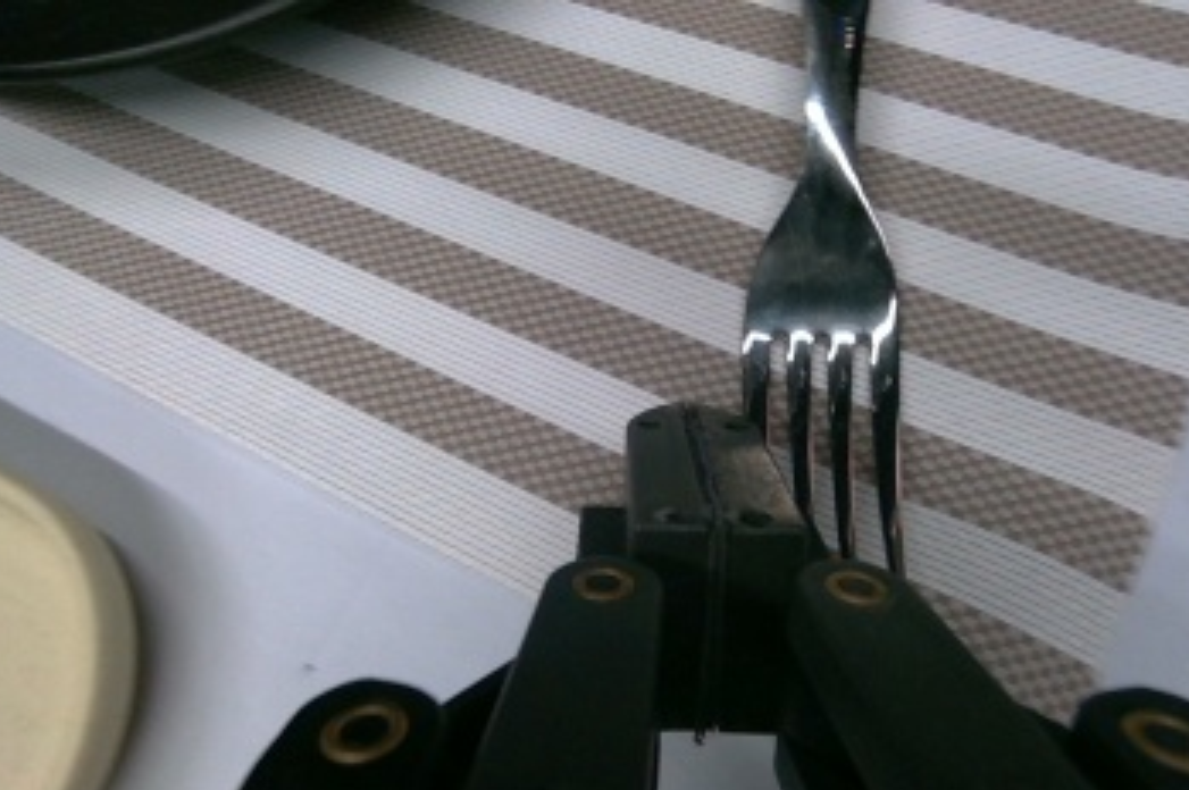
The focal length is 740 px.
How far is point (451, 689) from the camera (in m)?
0.110
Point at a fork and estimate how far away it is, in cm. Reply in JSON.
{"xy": [822, 287], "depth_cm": 12.0}
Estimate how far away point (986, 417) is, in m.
0.112
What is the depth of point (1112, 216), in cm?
11.9
